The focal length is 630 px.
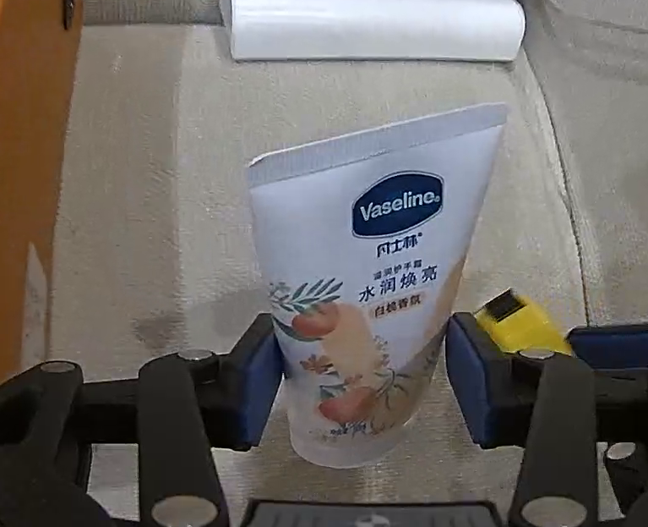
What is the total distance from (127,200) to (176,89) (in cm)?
6.4

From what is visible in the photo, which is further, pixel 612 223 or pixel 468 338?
pixel 612 223

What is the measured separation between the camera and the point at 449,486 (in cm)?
24.2

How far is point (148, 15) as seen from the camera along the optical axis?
305 mm

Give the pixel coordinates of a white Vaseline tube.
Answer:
[378,266]

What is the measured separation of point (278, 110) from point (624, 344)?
183 millimetres

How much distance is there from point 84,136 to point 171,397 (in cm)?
20.0

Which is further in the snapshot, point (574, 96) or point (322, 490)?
point (574, 96)

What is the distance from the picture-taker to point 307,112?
29.4cm

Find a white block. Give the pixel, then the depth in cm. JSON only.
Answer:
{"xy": [373, 24], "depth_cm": 30.1}

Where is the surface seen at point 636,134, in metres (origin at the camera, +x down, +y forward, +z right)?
(-0.062, 0.288, 0.158)

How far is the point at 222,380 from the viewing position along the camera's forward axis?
0.108m

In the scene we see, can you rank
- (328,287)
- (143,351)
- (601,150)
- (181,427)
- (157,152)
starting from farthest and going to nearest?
(601,150) → (157,152) → (143,351) → (328,287) → (181,427)

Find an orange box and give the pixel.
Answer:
(6, 88)

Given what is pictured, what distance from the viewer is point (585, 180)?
1.052ft

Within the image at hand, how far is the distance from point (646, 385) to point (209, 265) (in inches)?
7.40

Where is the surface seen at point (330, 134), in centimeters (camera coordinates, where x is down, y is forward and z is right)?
(-6.0, 29.1, 0.3)

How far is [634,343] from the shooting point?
20.8cm

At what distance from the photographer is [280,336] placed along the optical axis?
130 millimetres

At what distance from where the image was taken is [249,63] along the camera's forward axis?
29.6cm
